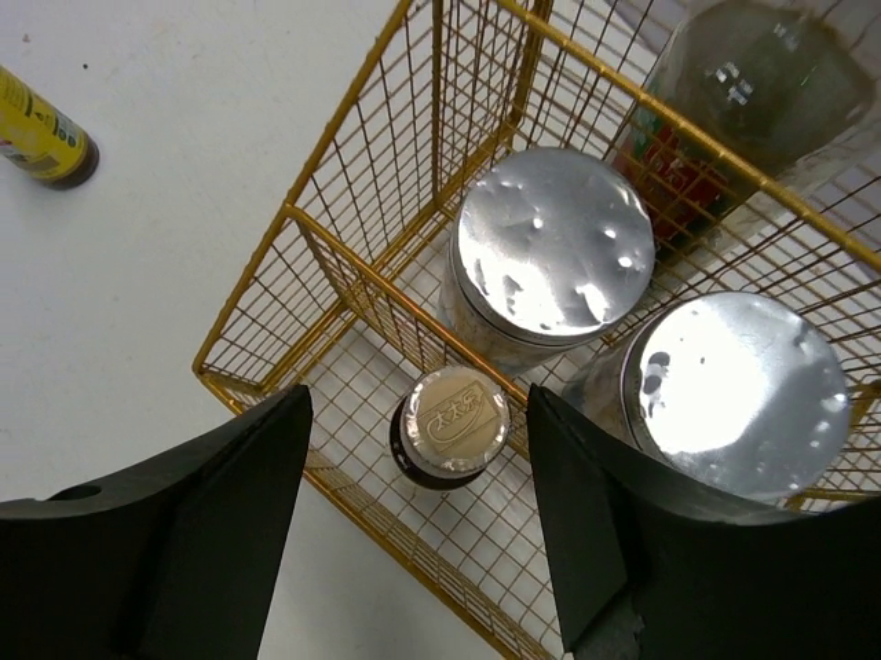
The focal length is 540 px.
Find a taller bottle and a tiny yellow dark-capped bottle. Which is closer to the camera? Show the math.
Taller bottle: at (775, 76), depth ≈ 13.6 cm
Tiny yellow dark-capped bottle: at (41, 140), depth ≈ 31.7 cm
Compare the depths: 13.6 < 31.7
Closer to the camera: taller bottle
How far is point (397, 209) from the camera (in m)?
0.350
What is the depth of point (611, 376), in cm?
16.5
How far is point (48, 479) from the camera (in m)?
0.319
